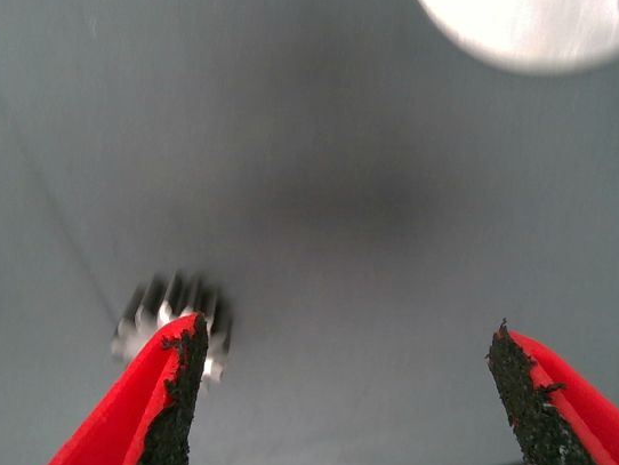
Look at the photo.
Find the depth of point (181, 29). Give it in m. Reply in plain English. Roughly 0.166 metres from the viewpoint.
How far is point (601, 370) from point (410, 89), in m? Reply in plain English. ~0.212 metres
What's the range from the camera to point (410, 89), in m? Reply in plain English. The camera is 0.182 metres from point (410, 89).
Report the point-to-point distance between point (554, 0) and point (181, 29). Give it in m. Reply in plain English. Straight line: 0.143 metres.
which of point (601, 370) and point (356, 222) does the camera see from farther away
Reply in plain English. Point (601, 370) is deeper.
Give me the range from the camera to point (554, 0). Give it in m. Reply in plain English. Depth: 0.169 metres.
